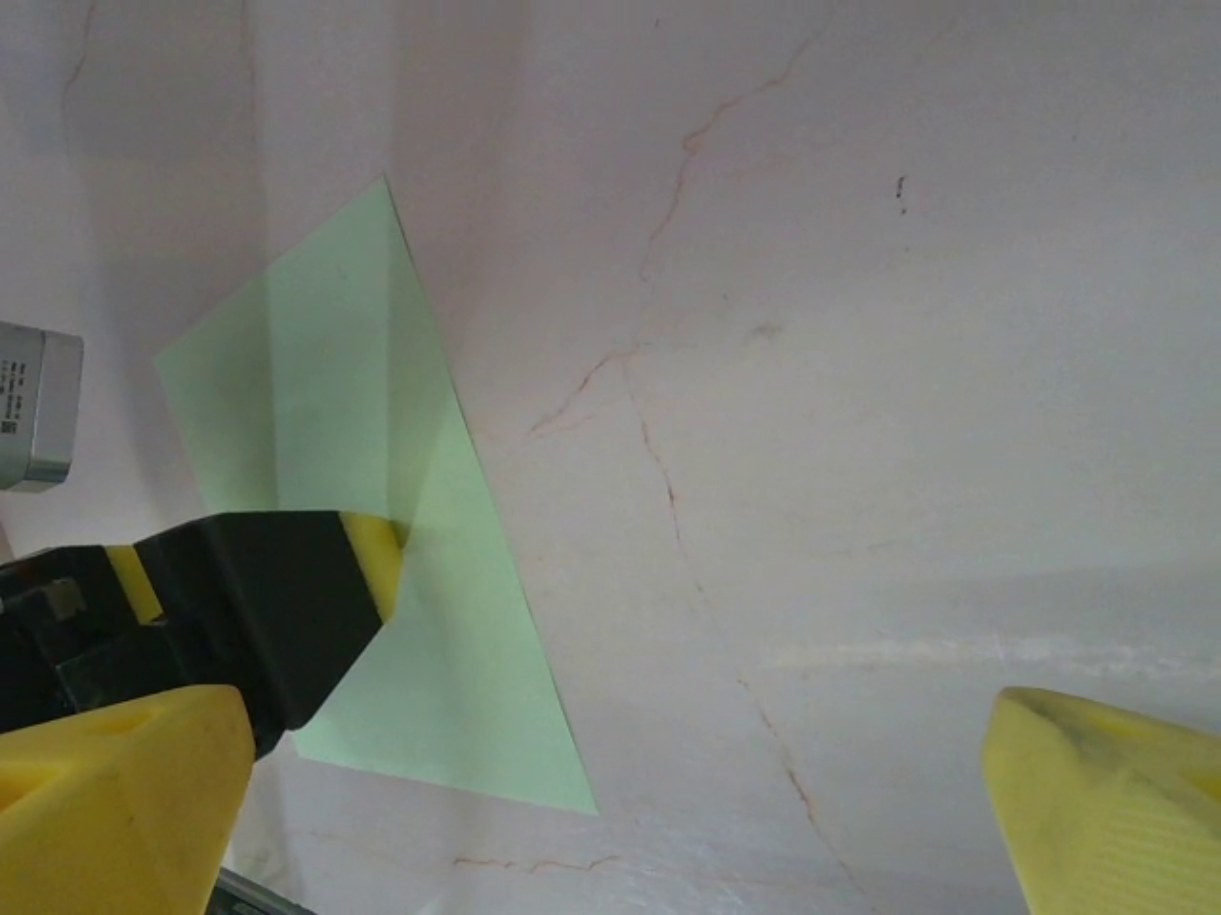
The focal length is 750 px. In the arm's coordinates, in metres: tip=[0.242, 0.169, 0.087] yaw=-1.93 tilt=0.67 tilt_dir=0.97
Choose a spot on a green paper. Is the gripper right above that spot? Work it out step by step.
Green paper: pixel (311, 395)
Going straight down, the gripper lands at: (844, 533)
Offset right in the image ≈ -0.191 m
Offset up in the image ≈ 0.001 m
Image right, in the arm's axes = (cos(yaw), sin(yaw)) = (cos(-1.93), sin(-1.93)) = (-0.352, -0.936)
Image up, in the arm's axes = (-sin(yaw), cos(yaw)) = (0.936, -0.352)
Move = offset right × image right + offset up × image up = -0.191 × (-0.352, -0.936) + 0.001 × (0.936, -0.352) = (0.068, 0.178) m
New position = tip + move = (0.242, 0.169) + (0.068, 0.178) = (0.310, 0.347) m
Distance to move = √(0.068² + 0.178²) = 0.191 m
Lined up (within 0.02 m)? 0.191 ≥ 0.02, so no
